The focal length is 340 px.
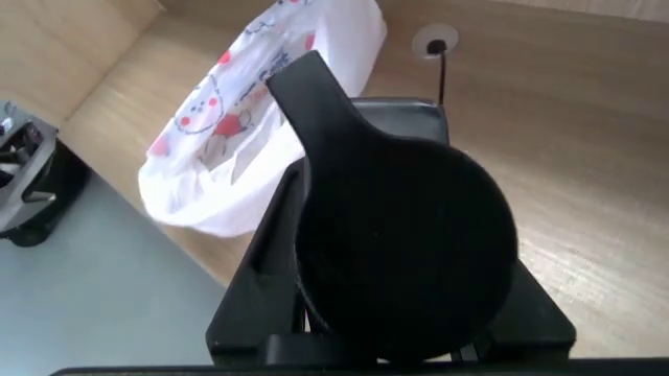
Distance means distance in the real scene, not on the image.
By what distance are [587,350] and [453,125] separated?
23.7 centimetres

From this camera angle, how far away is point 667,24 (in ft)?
1.155

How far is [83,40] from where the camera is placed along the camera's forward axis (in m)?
0.634

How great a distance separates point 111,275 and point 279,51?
1.366m

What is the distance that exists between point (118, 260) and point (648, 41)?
168.0cm

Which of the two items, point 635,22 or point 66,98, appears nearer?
point 635,22

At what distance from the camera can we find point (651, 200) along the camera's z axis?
0.948 feet

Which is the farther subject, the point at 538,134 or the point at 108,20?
the point at 108,20

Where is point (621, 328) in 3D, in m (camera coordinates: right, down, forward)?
(0.222, 0.110, 0.259)

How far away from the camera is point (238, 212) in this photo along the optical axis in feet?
1.163

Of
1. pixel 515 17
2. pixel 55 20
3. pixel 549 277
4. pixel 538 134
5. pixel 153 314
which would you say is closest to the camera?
pixel 549 277

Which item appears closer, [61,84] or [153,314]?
[61,84]

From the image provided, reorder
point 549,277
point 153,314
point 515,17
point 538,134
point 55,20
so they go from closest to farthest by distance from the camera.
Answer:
point 549,277 → point 538,134 → point 515,17 → point 55,20 → point 153,314

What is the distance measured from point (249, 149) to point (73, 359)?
1364 mm

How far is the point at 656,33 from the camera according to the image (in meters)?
0.351

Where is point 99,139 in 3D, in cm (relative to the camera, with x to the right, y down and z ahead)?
(-41.0, -8.2, 60.1)

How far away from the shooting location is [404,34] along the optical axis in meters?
0.474

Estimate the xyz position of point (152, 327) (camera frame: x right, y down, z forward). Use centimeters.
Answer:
(-64.9, 51.3, 122.6)

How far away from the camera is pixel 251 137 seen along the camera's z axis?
1.546 ft

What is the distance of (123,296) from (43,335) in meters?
0.388

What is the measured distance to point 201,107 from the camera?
0.436 meters

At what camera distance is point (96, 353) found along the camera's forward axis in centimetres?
124.8

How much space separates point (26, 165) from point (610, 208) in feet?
6.710
